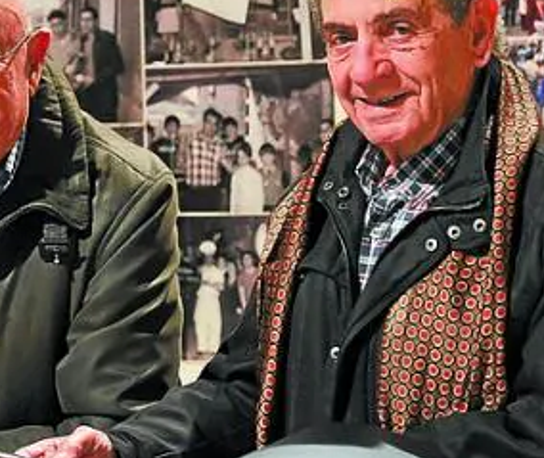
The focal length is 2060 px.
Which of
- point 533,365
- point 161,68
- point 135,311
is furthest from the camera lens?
point 161,68

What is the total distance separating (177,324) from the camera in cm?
293

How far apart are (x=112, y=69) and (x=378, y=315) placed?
1943mm

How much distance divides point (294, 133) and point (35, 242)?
1456 mm

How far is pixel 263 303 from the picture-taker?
263 cm

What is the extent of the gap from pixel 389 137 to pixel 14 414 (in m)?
0.71

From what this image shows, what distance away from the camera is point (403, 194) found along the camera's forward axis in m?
2.57

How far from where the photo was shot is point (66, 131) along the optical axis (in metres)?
2.96

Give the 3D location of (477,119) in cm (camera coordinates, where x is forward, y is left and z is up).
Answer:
(254, -25, 13)

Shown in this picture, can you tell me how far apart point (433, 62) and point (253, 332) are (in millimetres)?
427

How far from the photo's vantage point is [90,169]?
9.67 ft

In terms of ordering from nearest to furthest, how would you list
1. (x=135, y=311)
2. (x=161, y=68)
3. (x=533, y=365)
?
1. (x=533, y=365)
2. (x=135, y=311)
3. (x=161, y=68)

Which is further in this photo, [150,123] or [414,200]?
[150,123]

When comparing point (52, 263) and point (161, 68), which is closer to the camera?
point (52, 263)

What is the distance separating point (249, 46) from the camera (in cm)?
428

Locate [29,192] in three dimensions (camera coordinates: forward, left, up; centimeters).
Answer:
(288, 34, 5)

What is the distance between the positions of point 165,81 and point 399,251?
1.87 meters

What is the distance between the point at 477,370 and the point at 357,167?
13.9 inches

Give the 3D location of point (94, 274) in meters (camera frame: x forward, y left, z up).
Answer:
(2.89, 0.25, -0.06)

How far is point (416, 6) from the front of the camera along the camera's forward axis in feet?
8.22

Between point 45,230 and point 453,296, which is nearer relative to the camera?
point 453,296

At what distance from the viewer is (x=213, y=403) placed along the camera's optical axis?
261 centimetres

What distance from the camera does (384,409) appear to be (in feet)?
8.24
